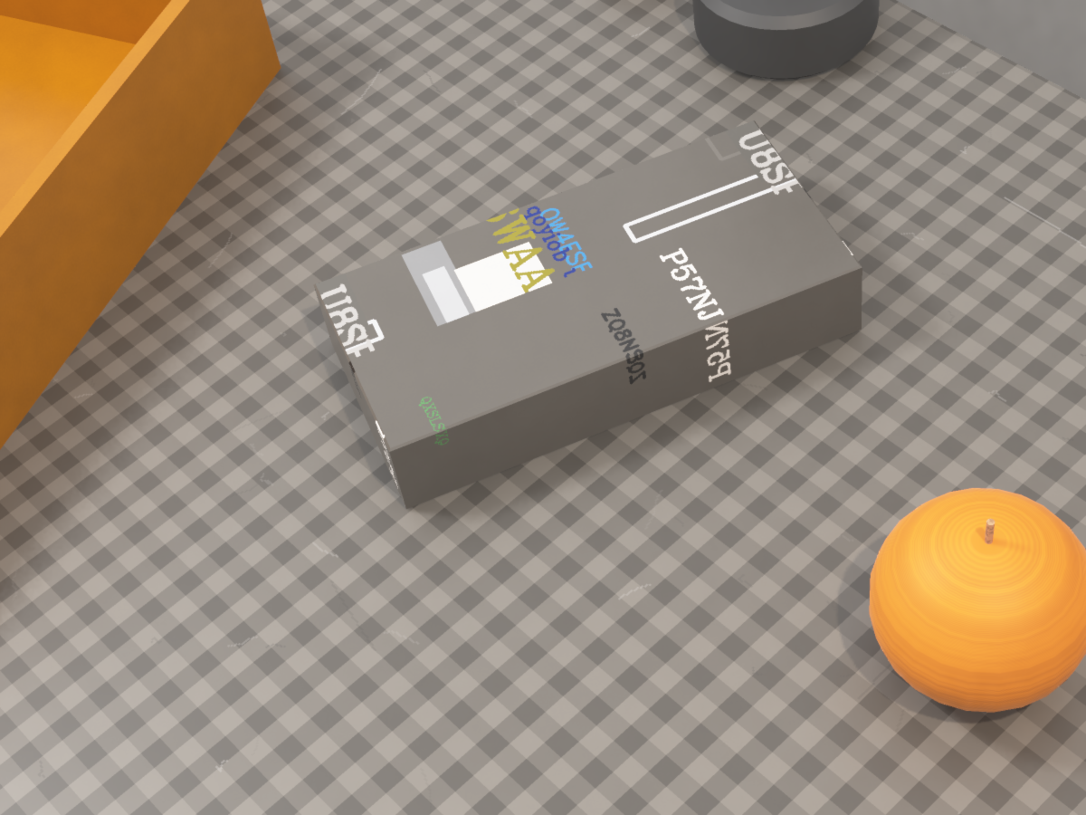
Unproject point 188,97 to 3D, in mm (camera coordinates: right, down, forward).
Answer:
(-151, -132, 810)

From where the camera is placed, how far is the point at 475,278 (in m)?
0.726

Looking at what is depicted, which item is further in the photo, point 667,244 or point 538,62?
point 538,62

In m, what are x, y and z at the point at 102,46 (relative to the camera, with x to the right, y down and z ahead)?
(-0.208, -0.170, 0.895)

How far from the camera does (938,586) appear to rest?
0.586 meters

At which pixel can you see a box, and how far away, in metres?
(588, 310), 0.709 metres

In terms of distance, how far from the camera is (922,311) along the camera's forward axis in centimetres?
73.7

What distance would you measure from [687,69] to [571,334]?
7.60 inches

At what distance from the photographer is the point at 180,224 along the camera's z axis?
2.681ft

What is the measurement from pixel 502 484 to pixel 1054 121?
0.286 metres

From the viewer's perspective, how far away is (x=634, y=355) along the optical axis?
0.693 metres

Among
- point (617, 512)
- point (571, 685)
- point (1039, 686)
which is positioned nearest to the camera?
point (1039, 686)

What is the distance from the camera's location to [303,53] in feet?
2.883

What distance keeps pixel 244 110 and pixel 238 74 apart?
18 millimetres

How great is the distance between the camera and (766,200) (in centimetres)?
73.3

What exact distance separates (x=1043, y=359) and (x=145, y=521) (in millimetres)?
345

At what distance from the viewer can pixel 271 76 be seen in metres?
0.868

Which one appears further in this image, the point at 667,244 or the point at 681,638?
the point at 667,244
